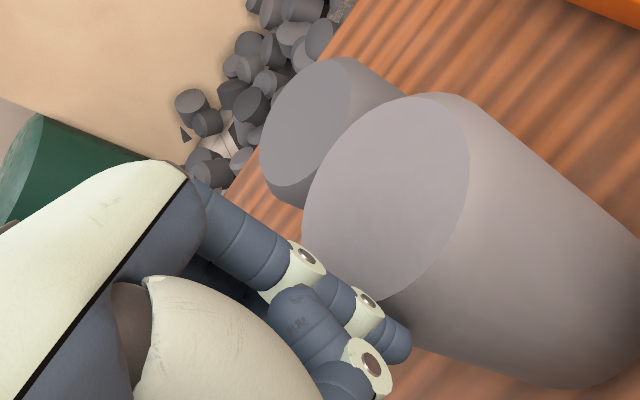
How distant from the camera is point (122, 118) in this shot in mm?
2226

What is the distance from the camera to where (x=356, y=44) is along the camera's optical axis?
43.8 cm

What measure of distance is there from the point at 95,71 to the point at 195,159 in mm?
502

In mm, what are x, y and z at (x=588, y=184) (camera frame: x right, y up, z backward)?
(126, 7, -259)

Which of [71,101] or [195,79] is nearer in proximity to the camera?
[71,101]

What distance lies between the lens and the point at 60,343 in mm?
64

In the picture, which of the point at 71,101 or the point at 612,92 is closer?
the point at 612,92

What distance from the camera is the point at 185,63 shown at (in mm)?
2197

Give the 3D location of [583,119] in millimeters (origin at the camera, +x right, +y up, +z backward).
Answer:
(130, 40, -272)

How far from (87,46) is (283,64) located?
730 mm

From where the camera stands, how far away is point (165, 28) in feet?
6.865

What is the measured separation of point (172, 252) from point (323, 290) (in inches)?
1.87

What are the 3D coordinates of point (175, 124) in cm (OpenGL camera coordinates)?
(-61.2, 32.0, -232.8)

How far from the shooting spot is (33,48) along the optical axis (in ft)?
6.428

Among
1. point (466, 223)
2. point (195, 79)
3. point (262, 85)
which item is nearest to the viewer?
point (466, 223)

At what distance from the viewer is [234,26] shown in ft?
7.180

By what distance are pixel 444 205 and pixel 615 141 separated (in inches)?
6.00

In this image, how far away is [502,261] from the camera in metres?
0.148

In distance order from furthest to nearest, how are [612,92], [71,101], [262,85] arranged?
1. [71,101]
2. [262,85]
3. [612,92]

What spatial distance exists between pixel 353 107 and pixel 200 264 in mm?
132

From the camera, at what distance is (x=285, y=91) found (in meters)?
0.294

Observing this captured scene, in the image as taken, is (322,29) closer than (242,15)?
Yes

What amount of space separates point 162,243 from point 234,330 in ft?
0.076
